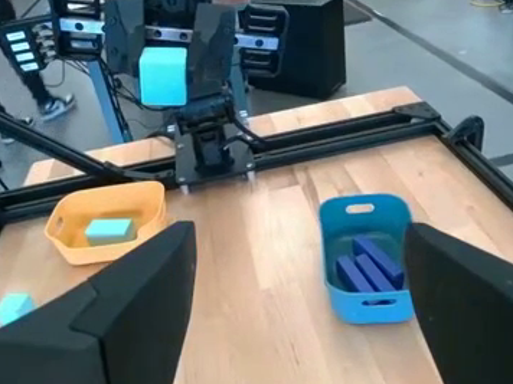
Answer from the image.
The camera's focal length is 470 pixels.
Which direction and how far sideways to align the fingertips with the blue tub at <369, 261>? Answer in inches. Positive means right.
4.9

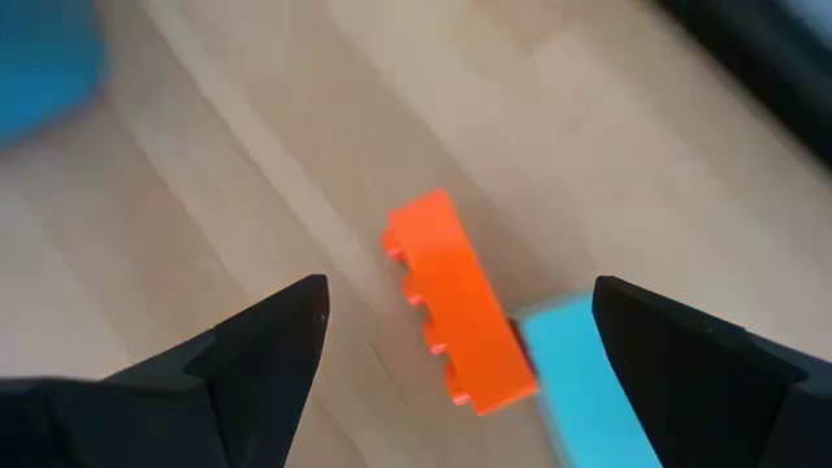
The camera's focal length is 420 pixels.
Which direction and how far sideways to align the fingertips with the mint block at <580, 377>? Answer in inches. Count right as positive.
1.4

